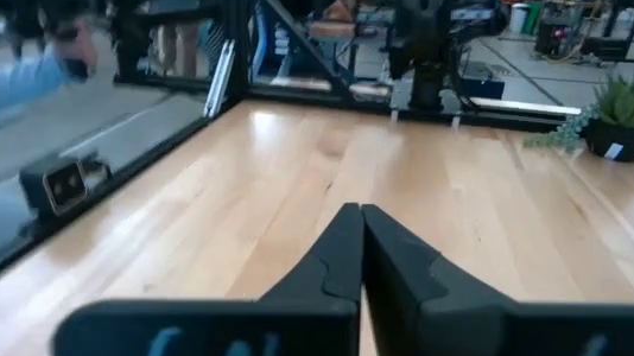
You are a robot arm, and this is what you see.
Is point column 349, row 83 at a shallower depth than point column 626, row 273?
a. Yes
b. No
b. No
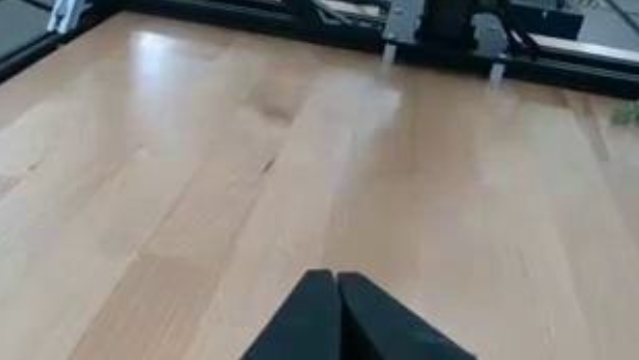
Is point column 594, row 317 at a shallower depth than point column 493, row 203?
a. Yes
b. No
a. Yes
